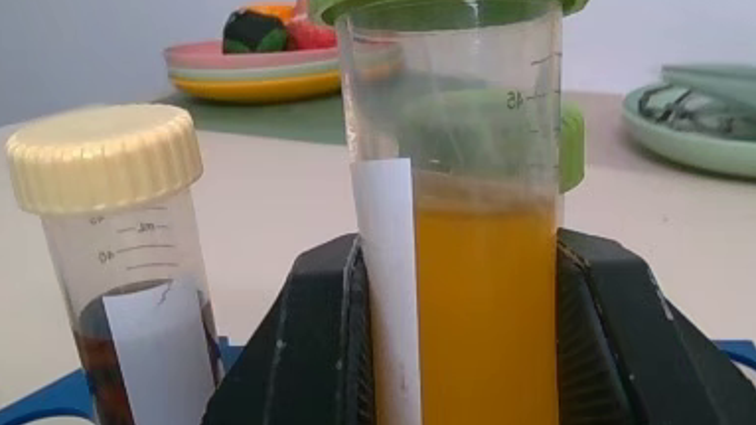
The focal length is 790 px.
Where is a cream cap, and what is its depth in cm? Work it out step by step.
Position in the image: (97, 159)
Edges: (13, 176), (195, 140)
Apparent span = √((195 − 13)² + (176 − 140)²) = 186 px
True span ≈ 3.2 cm
Distance = focal length × true span ÷ apparent span = 790 × 3.2 ÷ 186 = 13.6 cm
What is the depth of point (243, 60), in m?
0.66
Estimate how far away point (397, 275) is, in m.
0.09
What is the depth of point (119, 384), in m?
0.15
